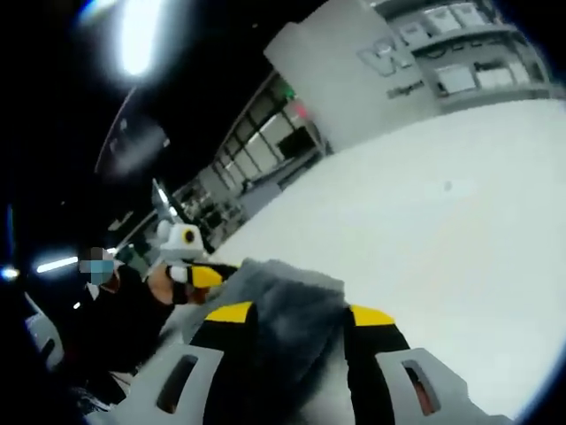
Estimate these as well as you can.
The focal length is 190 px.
Less than 500 mm between the lens and the point at (386, 188)?
=> Yes
Less than 230 mm between the lens and the point at (398, 285)?
=> Yes
Less than 1000 mm between the lens and the point at (317, 97)?
=> No
